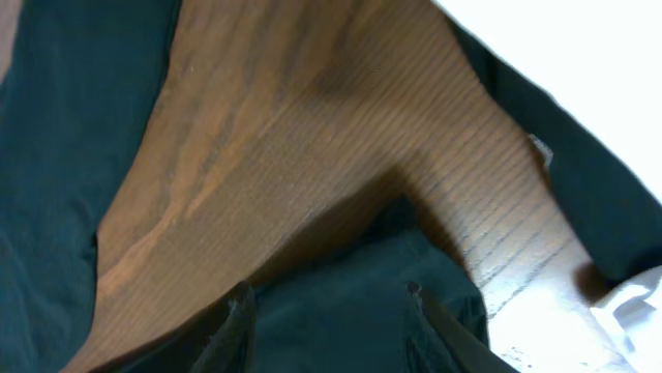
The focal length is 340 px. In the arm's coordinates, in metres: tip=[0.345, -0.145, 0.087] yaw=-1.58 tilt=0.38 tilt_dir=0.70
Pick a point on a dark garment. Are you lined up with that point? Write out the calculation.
Dark garment: pixel (81, 84)
Going straight down, the gripper lands at: (372, 222)
Gap right in the picture ≈ -0.200 m
Gap up in the picture ≈ 0.083 m
Picture right, in the arm's axes = (cos(yaw), sin(yaw)) = (cos(-1.58), sin(-1.58)) = (-0.009, -1.000)
Picture up, in the arm's axes = (-sin(yaw), cos(yaw)) = (1.000, -0.009)
Move = gap right × picture right + gap up × picture up = -0.200 × (-0.009, -1.000) + 0.083 × (1.000, -0.009) = (0.085, 0.199) m
New position = tip + move = (0.345, -0.145) + (0.085, 0.199) = (0.430, 0.054) m
Distance to move = √(0.085² + 0.199²) = 0.216 m
Lined up (within 0.02 m)? 0.216 ≥ 0.02, so no
